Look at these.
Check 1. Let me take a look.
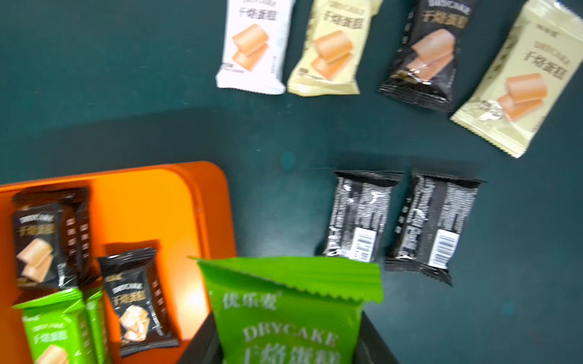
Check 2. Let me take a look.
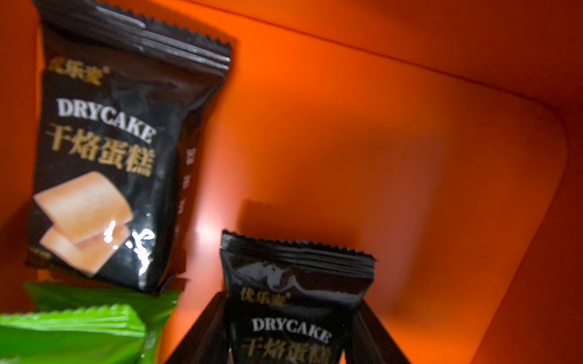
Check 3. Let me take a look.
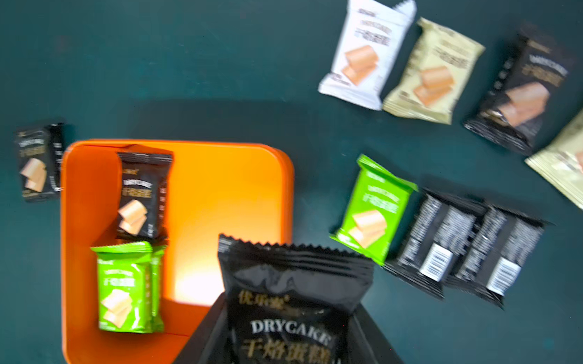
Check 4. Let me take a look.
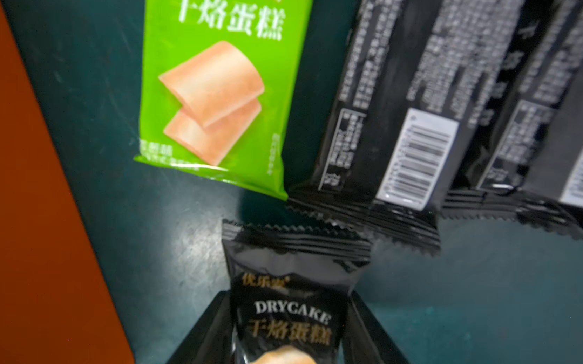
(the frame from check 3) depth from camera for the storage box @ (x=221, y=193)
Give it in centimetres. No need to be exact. 23 cm
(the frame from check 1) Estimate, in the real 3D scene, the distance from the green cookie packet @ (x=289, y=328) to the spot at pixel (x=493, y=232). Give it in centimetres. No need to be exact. 22 cm
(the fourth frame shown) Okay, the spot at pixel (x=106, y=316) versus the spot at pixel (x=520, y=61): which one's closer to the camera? The spot at pixel (x=520, y=61)
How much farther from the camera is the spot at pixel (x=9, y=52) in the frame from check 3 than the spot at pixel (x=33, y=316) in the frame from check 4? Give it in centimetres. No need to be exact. 18 cm
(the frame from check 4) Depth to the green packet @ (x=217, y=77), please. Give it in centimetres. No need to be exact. 6 cm
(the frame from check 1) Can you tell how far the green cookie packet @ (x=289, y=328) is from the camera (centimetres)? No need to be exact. 7 cm
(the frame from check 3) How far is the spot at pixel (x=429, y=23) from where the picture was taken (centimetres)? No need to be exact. 21 cm
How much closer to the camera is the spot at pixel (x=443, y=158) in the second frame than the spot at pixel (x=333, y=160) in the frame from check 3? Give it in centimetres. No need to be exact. 14 cm
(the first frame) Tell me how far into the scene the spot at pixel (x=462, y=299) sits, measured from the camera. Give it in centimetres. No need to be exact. 21 cm
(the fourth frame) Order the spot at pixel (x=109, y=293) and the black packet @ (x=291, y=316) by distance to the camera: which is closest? The black packet @ (x=291, y=316)
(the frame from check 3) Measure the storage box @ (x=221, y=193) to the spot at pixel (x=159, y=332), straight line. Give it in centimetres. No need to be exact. 15 cm
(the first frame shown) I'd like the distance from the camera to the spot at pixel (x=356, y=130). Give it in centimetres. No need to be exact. 20 cm
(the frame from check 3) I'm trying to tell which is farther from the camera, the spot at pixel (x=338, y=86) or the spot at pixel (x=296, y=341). The spot at pixel (x=338, y=86)
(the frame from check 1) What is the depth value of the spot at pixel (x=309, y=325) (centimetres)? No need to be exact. 7 cm
